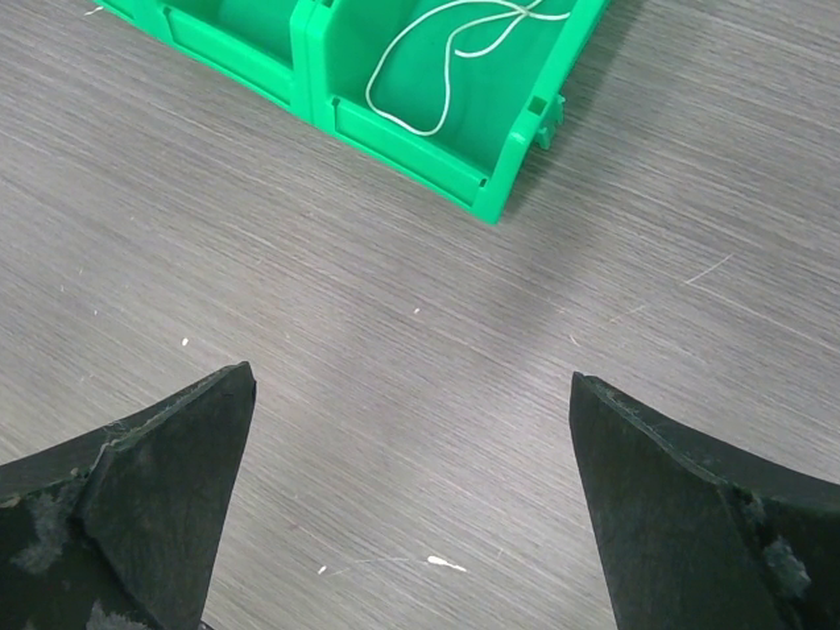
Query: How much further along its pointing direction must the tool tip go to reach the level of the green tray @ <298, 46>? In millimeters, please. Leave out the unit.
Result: 207
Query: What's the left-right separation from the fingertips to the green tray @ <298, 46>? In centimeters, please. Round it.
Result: left: 6
